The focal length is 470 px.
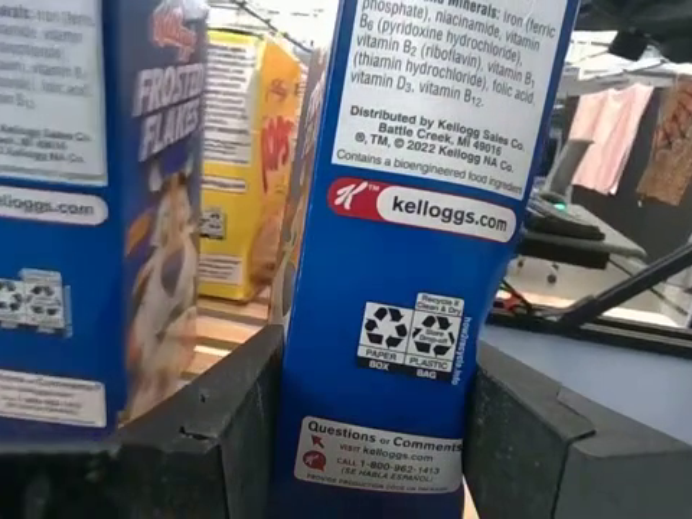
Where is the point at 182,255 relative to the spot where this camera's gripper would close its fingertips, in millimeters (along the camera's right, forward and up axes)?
(-54, 31, 21)

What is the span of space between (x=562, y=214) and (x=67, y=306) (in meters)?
1.197

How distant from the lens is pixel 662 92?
4473mm

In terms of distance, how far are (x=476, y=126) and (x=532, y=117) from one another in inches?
0.44

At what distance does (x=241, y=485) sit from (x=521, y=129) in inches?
2.84

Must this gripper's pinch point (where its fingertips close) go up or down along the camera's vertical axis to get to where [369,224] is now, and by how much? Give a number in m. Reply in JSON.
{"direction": "up", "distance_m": 0.026}

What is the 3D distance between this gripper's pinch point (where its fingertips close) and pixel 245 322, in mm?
112

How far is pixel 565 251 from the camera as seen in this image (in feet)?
3.406

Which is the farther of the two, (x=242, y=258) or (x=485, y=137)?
(x=242, y=258)

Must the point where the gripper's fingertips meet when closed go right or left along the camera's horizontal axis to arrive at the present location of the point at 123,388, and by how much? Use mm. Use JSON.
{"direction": "left", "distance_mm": 55}

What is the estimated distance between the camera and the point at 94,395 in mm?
104

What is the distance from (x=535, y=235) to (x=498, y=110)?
1.049 meters

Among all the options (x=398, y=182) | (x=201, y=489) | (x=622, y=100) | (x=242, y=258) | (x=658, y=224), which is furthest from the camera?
(x=622, y=100)

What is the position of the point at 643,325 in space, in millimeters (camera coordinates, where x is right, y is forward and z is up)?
(438, 710, -97)

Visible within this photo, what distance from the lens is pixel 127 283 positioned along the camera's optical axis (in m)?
0.100

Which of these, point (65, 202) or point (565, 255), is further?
point (565, 255)

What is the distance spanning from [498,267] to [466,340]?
0.046 ft

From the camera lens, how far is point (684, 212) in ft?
13.351

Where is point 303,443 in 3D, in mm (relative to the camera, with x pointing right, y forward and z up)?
(-8, 85, -34)

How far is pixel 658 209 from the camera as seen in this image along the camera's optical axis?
169.43 inches

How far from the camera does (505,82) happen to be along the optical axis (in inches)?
3.03

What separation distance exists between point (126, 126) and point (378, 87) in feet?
0.167

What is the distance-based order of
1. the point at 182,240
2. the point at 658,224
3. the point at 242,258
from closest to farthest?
the point at 182,240, the point at 242,258, the point at 658,224

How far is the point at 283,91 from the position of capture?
22.8 cm

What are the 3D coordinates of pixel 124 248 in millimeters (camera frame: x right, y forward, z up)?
(-47, 97, 2)

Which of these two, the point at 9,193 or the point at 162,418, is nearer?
the point at 162,418

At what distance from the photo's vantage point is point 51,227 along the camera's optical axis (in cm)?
9.1
